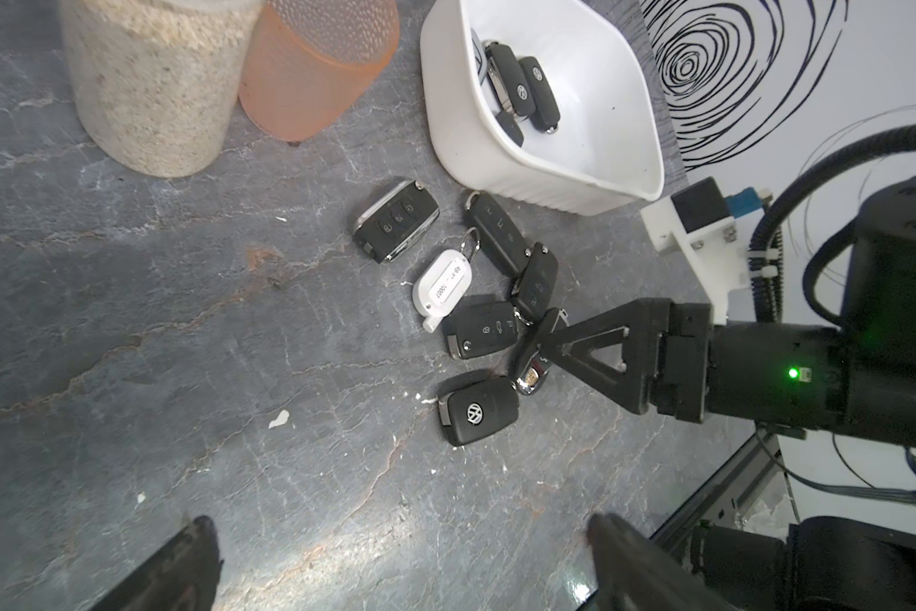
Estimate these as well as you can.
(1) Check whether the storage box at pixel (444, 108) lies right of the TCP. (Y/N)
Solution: Y
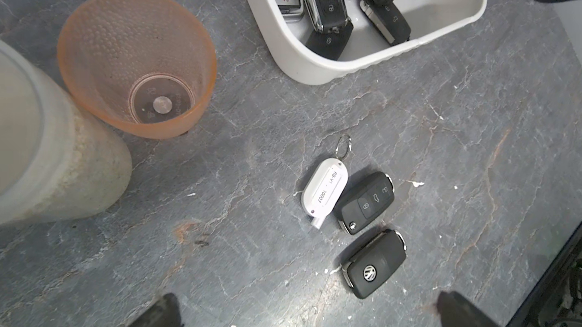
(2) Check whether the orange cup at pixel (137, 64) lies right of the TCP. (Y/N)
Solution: N
